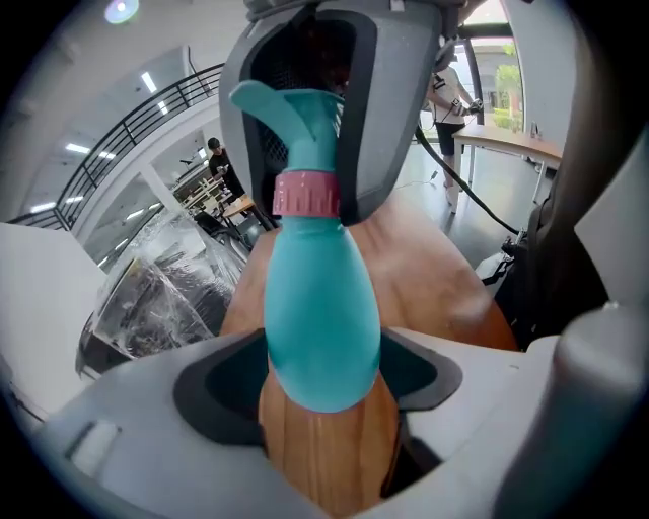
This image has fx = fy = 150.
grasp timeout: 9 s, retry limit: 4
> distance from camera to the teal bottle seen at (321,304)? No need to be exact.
6 cm
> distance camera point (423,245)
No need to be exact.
30 cm
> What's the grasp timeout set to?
The grasp timeout is 9 s.
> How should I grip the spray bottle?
Hold it gently around the body and keep it upright, staying clear of the trigger.
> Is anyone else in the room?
Yes, people in the background.
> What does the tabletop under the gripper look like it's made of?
It looks like wood, or a wood-look surface.
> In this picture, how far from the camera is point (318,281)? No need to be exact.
6 cm
